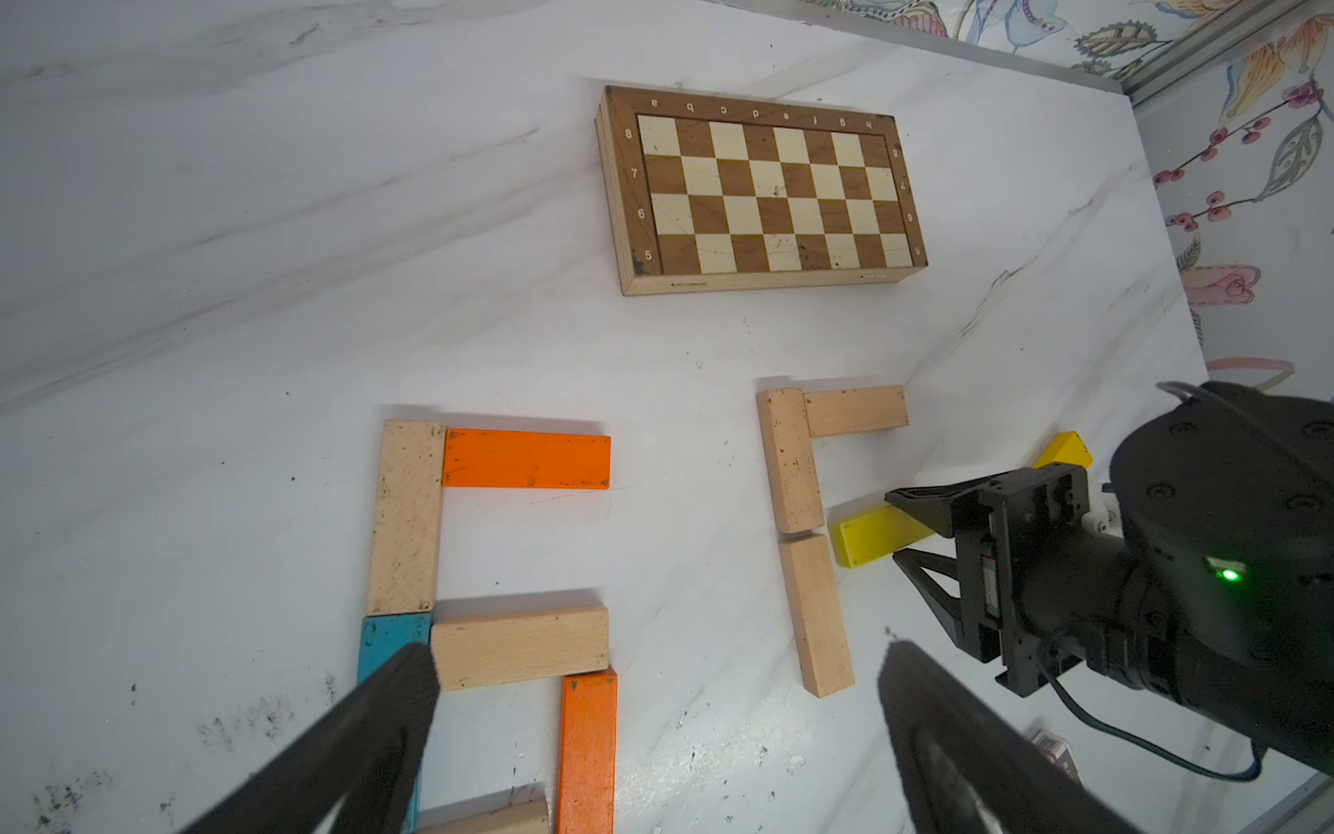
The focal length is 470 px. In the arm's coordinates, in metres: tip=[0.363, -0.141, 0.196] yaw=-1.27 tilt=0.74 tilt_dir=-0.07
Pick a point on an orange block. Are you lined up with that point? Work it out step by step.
Orange block: pixel (488, 459)
Spot straight below the gripper: (557, 571)
Offset right in the image ≈ -0.041 m
Offset up in the image ≈ 0.057 m
Image right, in the arm's axes = (cos(yaw), sin(yaw)) = (cos(-1.27), sin(-1.27)) = (0.296, -0.955)
Image up, in the arm's axes = (-sin(yaw), cos(yaw)) = (0.955, 0.296)
Move = offset right × image right + offset up × image up = -0.041 × (0.296, -0.955) + 0.057 × (0.955, 0.296) = (0.042, 0.056) m
Goal = tip + move = (0.363, -0.141) + (0.042, 0.056) = (0.405, -0.085) m
Length of the move = √(0.042² + 0.056²) = 0.070 m
Lined up (within 0.02 m)? 0.070 ≥ 0.02, so no
